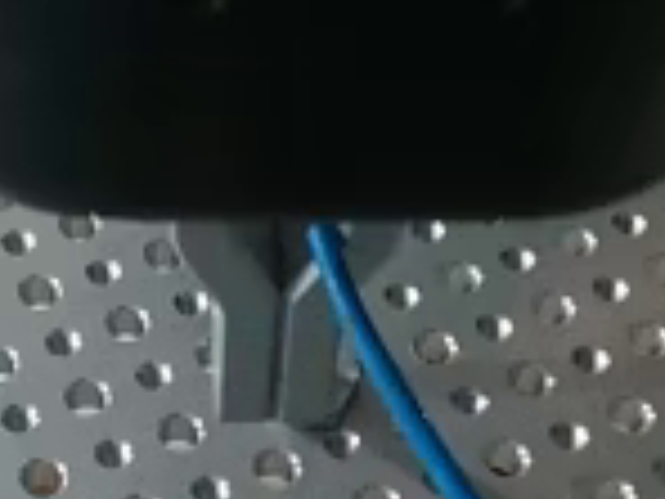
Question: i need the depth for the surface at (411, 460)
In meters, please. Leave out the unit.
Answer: 0.265

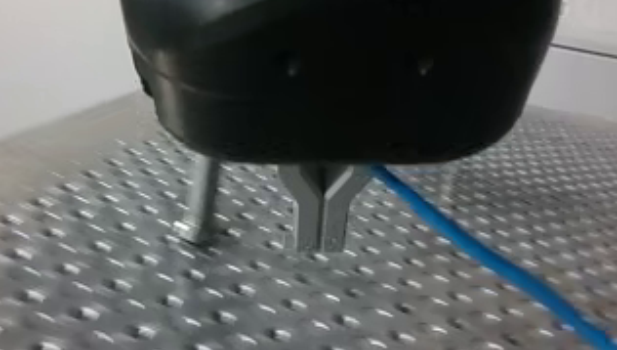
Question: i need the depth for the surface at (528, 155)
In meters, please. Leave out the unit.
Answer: 0.466

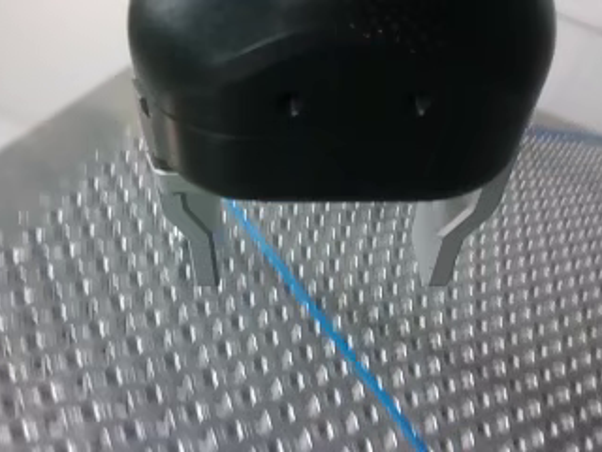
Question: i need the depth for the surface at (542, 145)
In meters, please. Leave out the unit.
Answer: 0.635

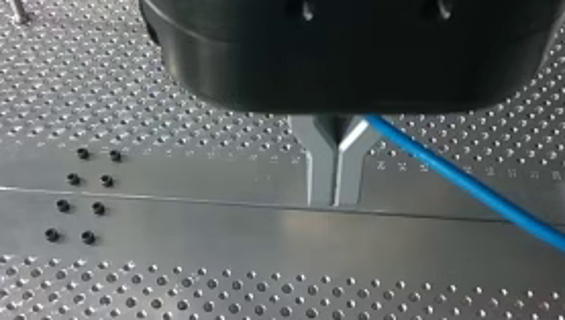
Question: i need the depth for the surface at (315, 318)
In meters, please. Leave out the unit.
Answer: 0.474

